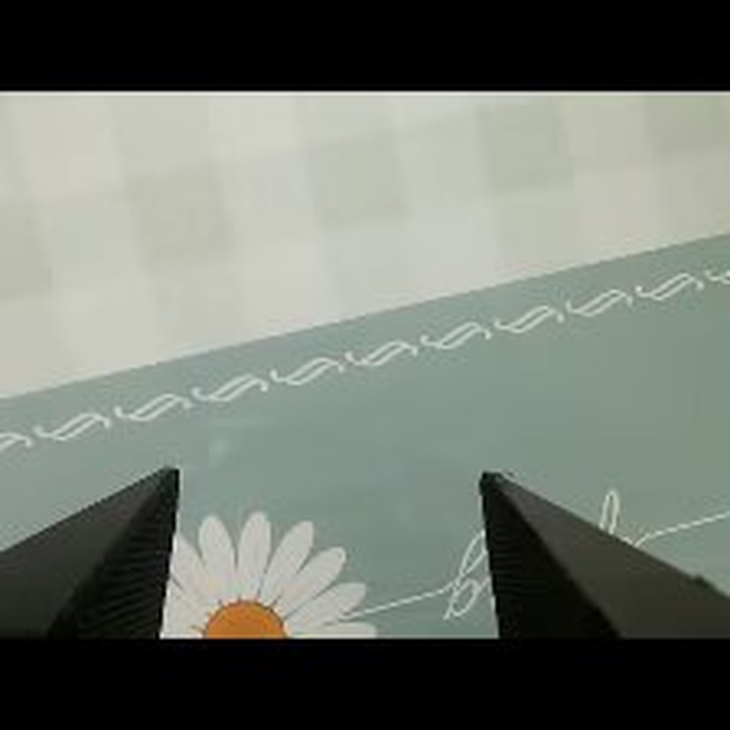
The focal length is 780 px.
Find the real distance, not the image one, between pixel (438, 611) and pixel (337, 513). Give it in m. 0.068 m
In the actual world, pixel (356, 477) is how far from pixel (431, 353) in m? 0.067 m
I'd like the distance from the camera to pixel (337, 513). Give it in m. 0.360 m
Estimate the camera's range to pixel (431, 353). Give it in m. 0.361 m
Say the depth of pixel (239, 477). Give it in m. 0.352 m
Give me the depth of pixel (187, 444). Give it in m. 0.349 m
